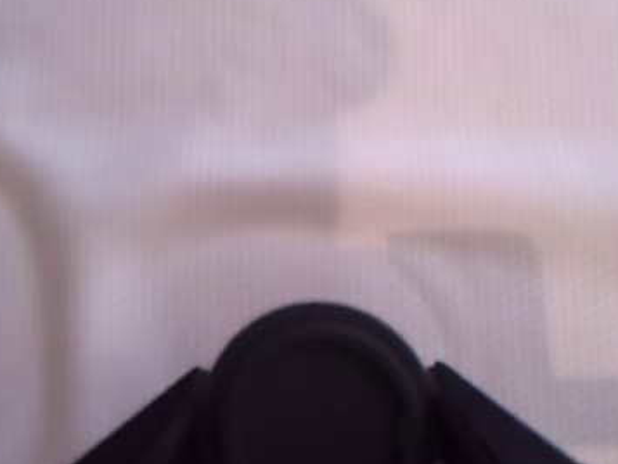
The distance from the camera to pixel [272, 77] is 17.2 centimetres.
As the crow flies, pixel [33, 425] to the capsule at [322, 428] is 7.4 centimetres.
The estimated depth of the capsule at [322, 428] from the camera is 11.0 centimetres.
